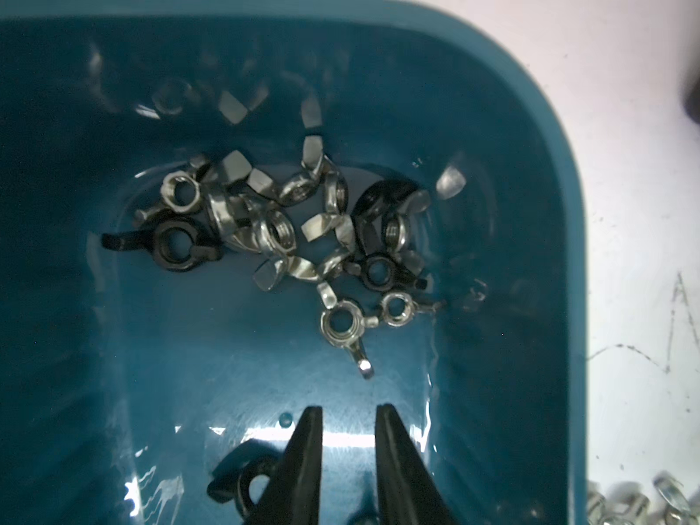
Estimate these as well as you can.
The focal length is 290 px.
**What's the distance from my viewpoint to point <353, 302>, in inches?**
4.9 inches

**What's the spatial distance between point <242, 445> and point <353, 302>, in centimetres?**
7.6 centimetres

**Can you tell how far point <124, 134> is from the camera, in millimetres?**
98 millimetres

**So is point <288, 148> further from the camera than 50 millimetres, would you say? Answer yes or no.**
Yes

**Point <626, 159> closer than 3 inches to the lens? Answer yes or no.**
No

